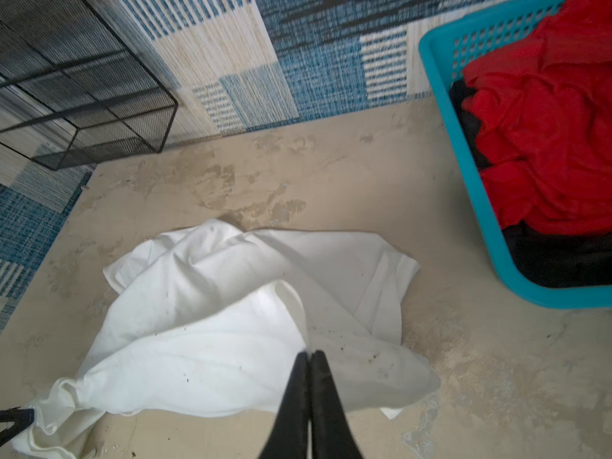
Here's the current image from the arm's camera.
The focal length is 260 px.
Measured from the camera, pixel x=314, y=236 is 38 cm away.
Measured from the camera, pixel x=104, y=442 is 36 cm away.
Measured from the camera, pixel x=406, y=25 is 38 cm away.
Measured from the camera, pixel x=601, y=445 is 21 cm away.
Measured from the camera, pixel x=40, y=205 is 66 cm away.
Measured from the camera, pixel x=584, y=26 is 29 cm away.
